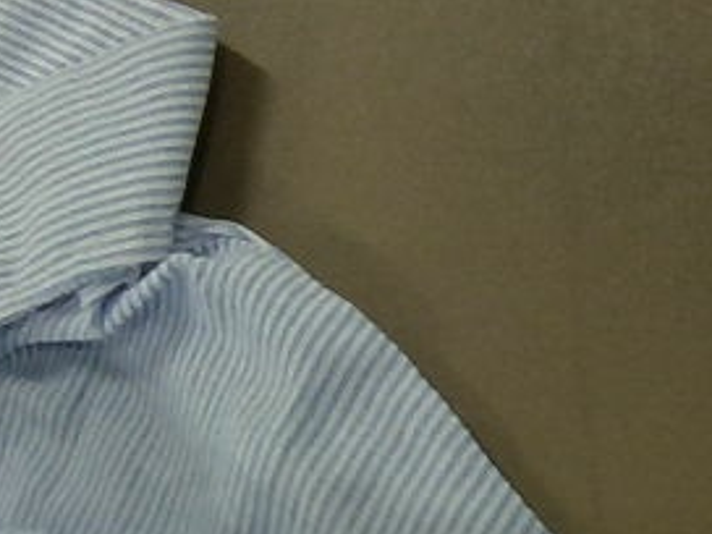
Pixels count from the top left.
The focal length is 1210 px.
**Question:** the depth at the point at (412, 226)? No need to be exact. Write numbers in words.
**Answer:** twenty-one centimetres

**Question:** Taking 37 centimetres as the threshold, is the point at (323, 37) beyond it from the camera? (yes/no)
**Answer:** no

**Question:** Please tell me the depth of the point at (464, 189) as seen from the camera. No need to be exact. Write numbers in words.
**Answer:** twenty centimetres

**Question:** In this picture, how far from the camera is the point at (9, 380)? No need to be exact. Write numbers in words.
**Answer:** twenty-two centimetres

